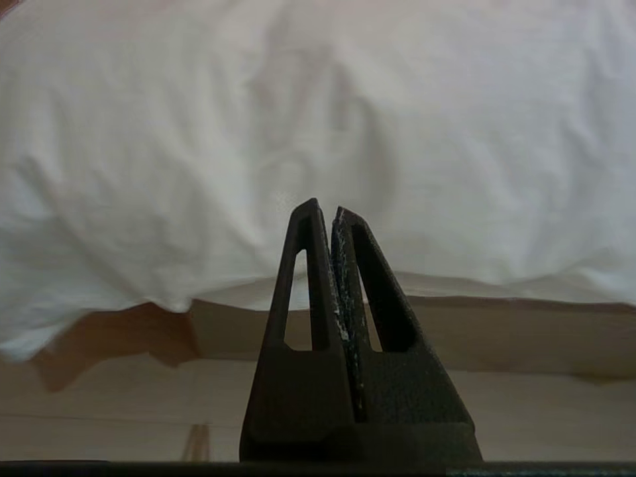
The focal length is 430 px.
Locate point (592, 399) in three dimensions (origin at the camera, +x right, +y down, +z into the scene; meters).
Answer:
(0.491, 0.288, 0.786)

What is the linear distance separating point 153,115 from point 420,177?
0.797 feet

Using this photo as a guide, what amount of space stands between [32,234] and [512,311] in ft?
2.125

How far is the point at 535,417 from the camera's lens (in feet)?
2.487

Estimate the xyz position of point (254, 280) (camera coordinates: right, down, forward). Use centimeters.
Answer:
(-6.6, 4.3, 44.1)

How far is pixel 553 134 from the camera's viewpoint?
38.3 centimetres

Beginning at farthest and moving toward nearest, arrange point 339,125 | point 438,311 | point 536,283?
point 438,311 > point 536,283 > point 339,125

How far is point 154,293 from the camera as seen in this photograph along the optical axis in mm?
465

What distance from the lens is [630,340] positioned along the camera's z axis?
2.373 feet

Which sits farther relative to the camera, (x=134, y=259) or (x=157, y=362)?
(x=157, y=362)

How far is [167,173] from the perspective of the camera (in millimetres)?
379

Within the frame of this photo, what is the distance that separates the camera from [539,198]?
0.396 meters

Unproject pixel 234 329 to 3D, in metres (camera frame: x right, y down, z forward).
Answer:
(-0.148, 0.160, 0.749)

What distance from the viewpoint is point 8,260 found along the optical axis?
0.431m

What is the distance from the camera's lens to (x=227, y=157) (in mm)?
385

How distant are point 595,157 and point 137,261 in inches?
17.29

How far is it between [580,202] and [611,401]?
0.581 metres

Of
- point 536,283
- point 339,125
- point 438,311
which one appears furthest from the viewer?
point 438,311

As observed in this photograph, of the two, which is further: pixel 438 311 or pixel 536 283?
pixel 438 311

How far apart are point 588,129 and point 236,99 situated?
0.311 m

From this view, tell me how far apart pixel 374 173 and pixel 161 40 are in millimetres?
234

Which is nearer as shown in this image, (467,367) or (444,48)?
(444,48)

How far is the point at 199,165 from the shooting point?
37.8 centimetres
